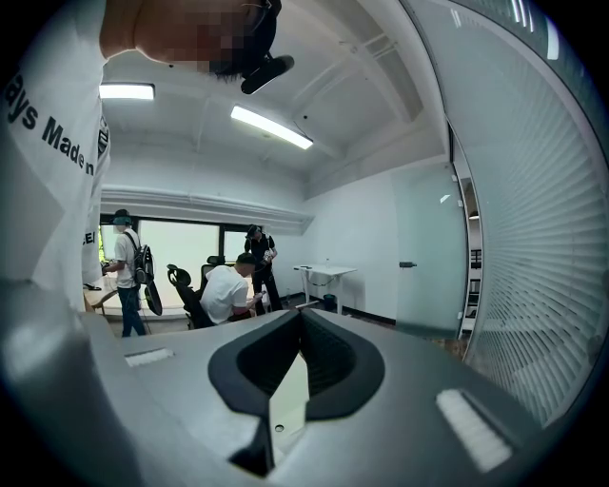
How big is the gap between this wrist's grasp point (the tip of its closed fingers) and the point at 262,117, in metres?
2.052

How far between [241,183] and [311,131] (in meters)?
1.676

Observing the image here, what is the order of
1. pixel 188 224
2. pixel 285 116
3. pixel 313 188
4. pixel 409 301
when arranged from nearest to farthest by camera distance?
pixel 409 301 < pixel 285 116 < pixel 188 224 < pixel 313 188

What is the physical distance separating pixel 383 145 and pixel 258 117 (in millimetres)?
2055

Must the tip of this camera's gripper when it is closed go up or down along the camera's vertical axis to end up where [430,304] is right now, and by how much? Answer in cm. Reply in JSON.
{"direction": "down", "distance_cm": 77.7}

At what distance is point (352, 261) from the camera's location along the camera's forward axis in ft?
8.221

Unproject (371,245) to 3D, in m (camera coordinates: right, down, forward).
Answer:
(1.131, 0.102, 2.215)

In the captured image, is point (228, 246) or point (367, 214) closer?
point (367, 214)

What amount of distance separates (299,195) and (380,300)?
2937 mm

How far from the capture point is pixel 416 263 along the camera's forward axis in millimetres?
1580

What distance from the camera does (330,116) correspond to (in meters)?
1.975

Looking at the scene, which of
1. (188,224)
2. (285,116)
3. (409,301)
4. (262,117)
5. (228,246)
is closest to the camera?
(262,117)

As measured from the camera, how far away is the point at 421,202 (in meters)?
1.564

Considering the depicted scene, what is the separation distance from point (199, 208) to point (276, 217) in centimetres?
163.8

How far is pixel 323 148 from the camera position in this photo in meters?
2.462

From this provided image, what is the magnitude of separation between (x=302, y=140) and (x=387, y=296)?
2.653 metres

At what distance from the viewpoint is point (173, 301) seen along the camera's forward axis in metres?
2.074

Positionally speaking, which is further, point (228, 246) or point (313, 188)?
point (313, 188)

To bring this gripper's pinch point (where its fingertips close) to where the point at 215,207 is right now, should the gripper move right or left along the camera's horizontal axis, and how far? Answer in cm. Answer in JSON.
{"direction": "left", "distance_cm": 163.1}

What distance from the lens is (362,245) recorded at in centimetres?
236.0

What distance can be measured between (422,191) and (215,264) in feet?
11.187

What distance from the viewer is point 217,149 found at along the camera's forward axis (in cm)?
235.9

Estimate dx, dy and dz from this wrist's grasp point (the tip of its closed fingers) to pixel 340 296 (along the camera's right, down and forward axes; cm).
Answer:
(60.3, 83.7, 202.8)

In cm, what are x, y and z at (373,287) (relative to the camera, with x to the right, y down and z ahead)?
(116.6, 78.8, 215.3)

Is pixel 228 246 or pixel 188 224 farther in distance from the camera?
pixel 228 246

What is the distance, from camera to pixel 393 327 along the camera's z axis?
1.755 metres

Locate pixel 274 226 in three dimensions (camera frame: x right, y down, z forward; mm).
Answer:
(-656, -304, 3372)
